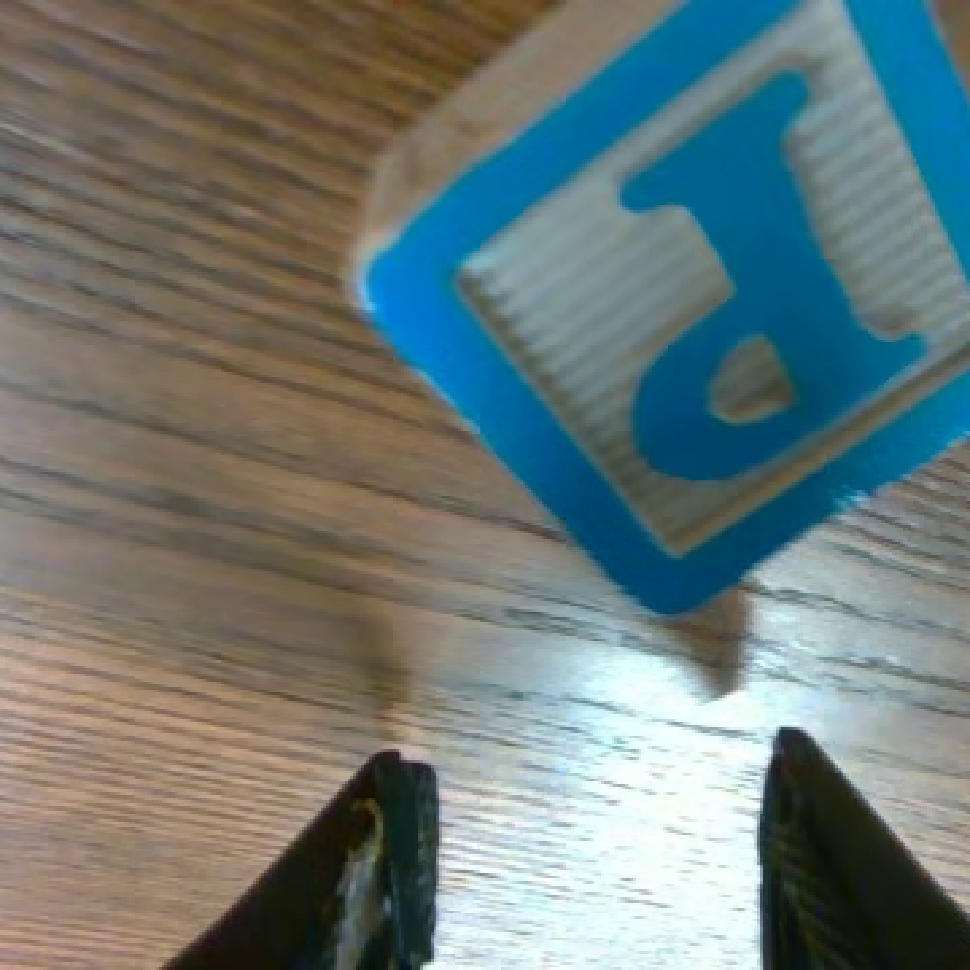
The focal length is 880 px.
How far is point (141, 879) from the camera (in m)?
0.11
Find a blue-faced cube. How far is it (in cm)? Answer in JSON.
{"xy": [693, 268], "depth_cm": 4.5}
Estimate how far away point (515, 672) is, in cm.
9.7
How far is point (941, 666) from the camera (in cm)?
10.6
